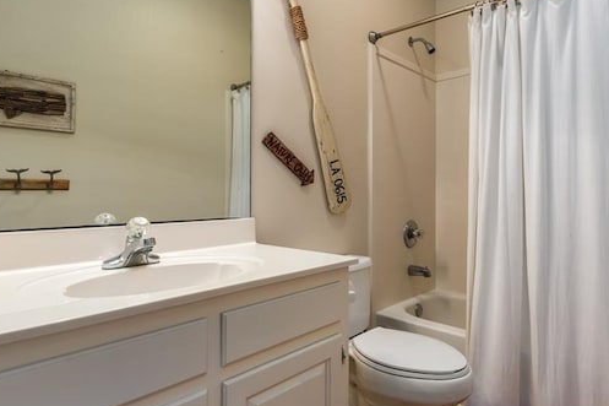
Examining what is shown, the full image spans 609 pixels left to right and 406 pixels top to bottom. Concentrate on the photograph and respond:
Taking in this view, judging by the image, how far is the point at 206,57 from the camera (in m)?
1.30

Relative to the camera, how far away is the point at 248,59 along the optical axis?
1.37 meters

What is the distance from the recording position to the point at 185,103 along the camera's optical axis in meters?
1.27

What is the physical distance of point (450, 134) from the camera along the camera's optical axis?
7.62 feet

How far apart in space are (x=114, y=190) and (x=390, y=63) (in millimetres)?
1543

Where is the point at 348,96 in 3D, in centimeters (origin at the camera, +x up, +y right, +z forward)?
(52, 22, 179)

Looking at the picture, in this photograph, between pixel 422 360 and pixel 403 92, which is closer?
pixel 422 360

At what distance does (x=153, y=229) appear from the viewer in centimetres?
115

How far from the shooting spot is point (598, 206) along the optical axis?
133 centimetres

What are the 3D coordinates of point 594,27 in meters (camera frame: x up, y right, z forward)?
(0.68, 1.12, 1.34)

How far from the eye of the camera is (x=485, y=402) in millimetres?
1582

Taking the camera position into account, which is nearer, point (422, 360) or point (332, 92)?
point (422, 360)

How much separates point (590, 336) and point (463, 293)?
2.98 feet

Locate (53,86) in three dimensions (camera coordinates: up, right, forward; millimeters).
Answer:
(300, -640, 1008)

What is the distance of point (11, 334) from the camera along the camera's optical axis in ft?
1.70

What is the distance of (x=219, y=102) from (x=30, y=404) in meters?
1.01

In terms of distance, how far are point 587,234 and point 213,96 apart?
148 centimetres

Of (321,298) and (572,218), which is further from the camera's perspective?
(572,218)

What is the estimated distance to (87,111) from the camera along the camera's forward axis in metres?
1.06

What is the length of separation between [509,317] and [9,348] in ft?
5.32

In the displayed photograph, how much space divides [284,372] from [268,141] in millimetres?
847

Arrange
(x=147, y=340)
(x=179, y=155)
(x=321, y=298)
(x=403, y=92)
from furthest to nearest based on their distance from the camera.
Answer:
1. (x=403, y=92)
2. (x=179, y=155)
3. (x=321, y=298)
4. (x=147, y=340)

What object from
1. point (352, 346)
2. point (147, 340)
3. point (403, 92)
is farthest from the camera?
point (403, 92)
